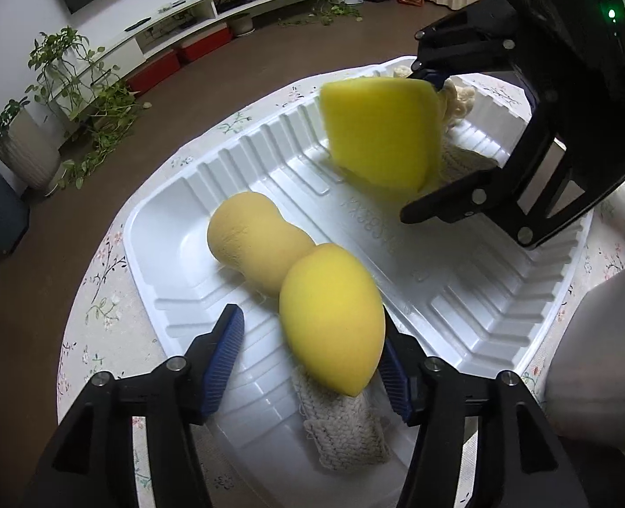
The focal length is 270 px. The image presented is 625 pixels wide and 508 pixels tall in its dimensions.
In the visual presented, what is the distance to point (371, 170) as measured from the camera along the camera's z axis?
147 millimetres

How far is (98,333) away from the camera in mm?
137

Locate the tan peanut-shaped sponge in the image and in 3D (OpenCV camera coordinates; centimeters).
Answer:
(257, 243), at (-2.3, -0.5, 11.3)

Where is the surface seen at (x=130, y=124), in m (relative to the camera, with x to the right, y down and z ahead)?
(-0.905, -0.638, 1.011)

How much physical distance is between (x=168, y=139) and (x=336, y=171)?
40.84 inches

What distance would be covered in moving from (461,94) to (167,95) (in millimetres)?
1439

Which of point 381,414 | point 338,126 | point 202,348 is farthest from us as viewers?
point 338,126

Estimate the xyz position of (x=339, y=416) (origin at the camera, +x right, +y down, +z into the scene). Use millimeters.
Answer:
(12, 68, 99)

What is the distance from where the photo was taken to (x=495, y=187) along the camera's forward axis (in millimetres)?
94

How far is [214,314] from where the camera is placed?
0.452 ft

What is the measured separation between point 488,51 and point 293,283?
0.150 m

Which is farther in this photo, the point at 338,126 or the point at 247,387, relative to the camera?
the point at 338,126

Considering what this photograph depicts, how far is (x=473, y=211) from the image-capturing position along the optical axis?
0.356 ft

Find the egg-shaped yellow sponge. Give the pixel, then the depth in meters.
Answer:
(332, 317), 0.084 meters

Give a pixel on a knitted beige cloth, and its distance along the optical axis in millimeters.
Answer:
(344,427), 97 millimeters

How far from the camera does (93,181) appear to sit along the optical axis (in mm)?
889

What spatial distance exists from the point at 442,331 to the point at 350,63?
1294mm

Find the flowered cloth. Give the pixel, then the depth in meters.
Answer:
(99,278), 0.153 meters

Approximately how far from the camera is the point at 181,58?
46.92 inches

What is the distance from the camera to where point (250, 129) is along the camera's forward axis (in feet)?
0.498
